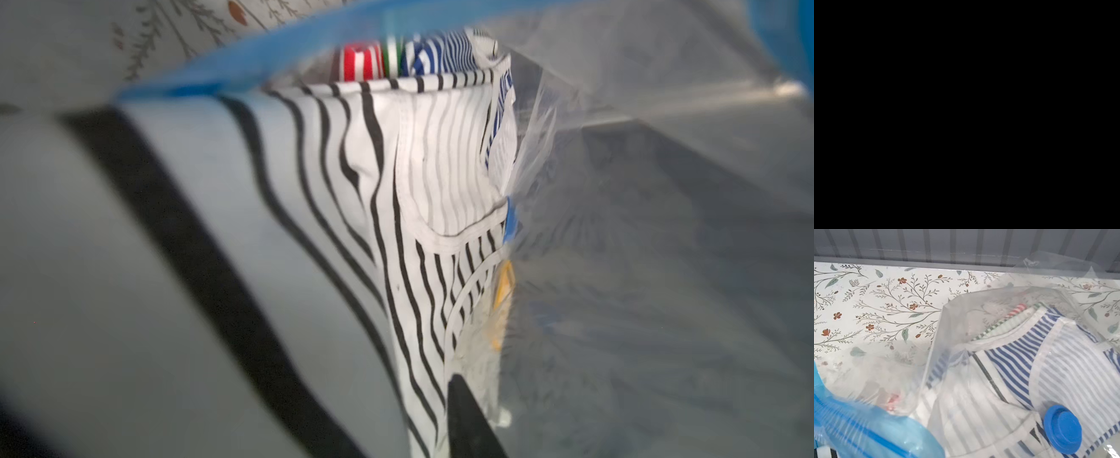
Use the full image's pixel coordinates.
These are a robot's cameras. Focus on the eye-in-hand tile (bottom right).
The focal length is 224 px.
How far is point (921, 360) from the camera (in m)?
0.378
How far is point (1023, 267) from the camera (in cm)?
47.7
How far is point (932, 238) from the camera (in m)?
0.474
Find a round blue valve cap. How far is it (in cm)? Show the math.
Pixel: (1062, 429)
Endpoints: (1050, 442), (1076, 416)
Size in pixels = sqrt((1076 - 1050)**2 + (442 - 416)**2) = 37 px
Actual size ~ 3.8 cm
Depth = focal length * actual size / size in pixels = 224 * 3.8 / 37 = 23.0 cm
